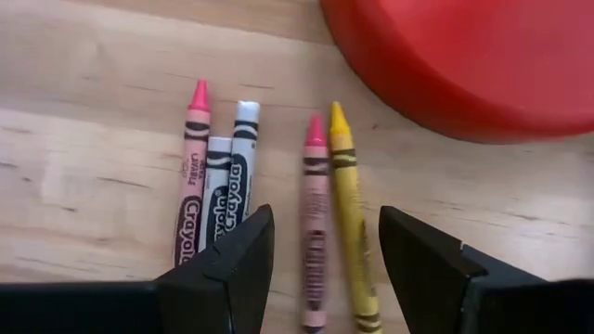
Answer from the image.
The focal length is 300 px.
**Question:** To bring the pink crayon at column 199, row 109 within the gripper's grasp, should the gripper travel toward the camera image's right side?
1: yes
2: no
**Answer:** 2

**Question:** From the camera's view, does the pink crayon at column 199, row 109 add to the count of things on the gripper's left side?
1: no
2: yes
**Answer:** 2

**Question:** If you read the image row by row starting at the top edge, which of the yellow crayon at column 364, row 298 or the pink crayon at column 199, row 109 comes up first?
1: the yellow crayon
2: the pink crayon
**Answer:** 2

